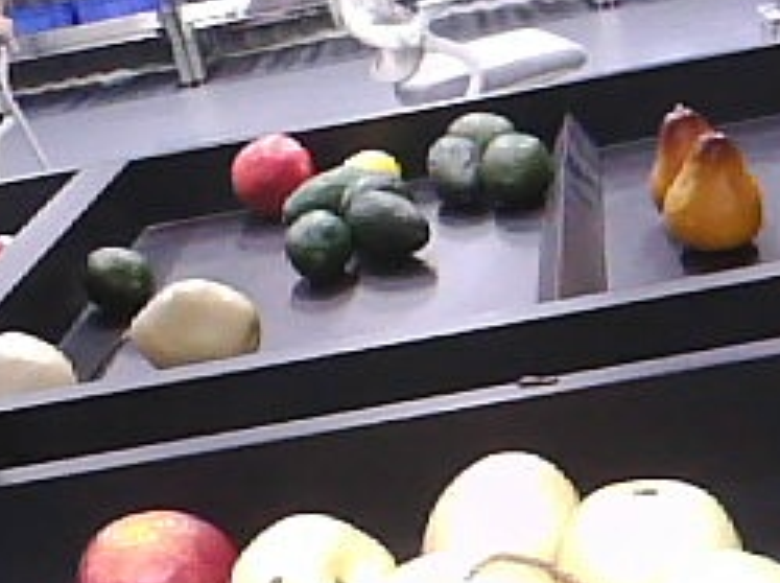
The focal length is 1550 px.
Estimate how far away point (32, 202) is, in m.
1.581
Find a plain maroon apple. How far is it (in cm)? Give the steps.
Location: (270, 164)
Edges: (241, 200), (298, 142)
Size in the image = √((298 - 241)² + (200 - 142)²) = 81 px
Real size ≈ 8.0 cm
Depth = focal length × real size / size in the image = 1550 × 8.0 / 81 = 153.1 cm
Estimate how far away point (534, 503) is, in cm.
69.7
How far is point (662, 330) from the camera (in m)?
0.896
